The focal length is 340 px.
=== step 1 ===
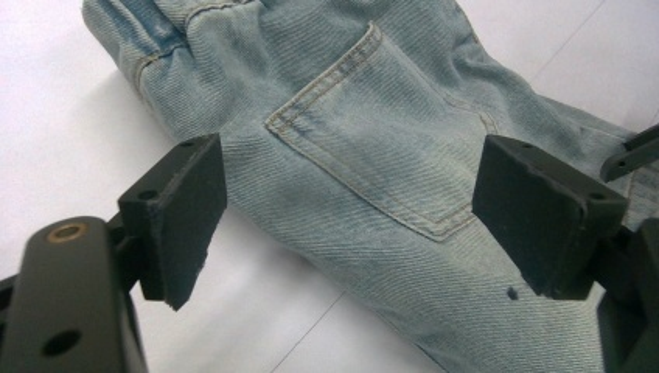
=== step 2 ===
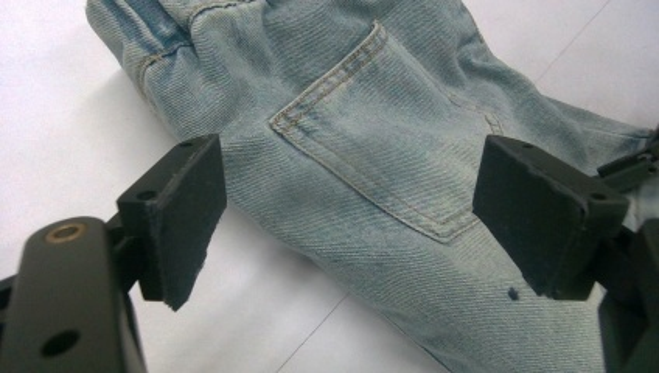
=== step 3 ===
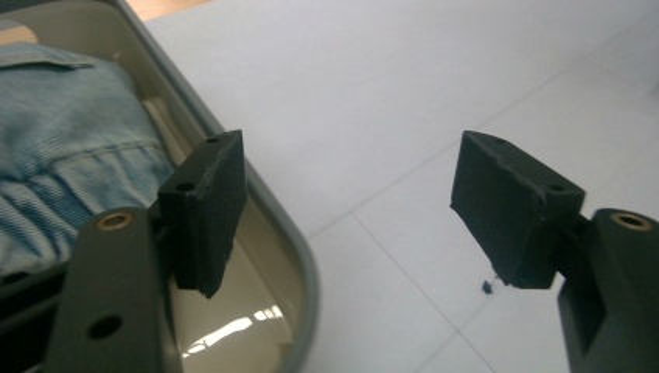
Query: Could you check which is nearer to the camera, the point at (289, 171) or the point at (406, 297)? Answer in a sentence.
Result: Measured from the camera, the closer of the point at (289, 171) and the point at (406, 297) is the point at (406, 297).
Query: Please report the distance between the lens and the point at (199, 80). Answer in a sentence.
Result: The camera sees the point at (199, 80) at a depth of 29.1 centimeters.
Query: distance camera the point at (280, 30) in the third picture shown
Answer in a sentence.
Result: The point at (280, 30) in the third picture shown lies at roughly 34.3 centimeters from the camera.
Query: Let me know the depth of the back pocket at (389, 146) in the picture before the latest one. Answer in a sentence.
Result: The back pocket at (389, 146) in the picture before the latest one has a depth from the camera of 15.7 centimeters.
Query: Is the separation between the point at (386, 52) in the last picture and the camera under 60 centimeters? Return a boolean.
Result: True
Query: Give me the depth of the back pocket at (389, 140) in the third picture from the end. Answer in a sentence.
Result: From the lens, the back pocket at (389, 140) in the third picture from the end is about 16.1 centimeters away.
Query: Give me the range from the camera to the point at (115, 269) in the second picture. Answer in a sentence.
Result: The camera is separated from the point at (115, 269) in the second picture by 6.0 centimeters.
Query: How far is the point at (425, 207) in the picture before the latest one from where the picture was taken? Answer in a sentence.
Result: The point at (425, 207) in the picture before the latest one is at a depth of 15.4 centimeters.
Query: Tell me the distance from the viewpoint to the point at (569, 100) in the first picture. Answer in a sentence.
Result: The point at (569, 100) in the first picture is at a depth of 26.6 centimeters.
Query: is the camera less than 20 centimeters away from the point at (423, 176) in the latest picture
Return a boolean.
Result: False
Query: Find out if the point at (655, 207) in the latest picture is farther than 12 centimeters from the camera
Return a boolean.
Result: True
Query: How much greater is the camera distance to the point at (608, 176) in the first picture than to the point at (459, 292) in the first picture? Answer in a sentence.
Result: The offset in depth of the point at (608, 176) in the first picture relative to the point at (459, 292) in the first picture is 4.8 centimeters.
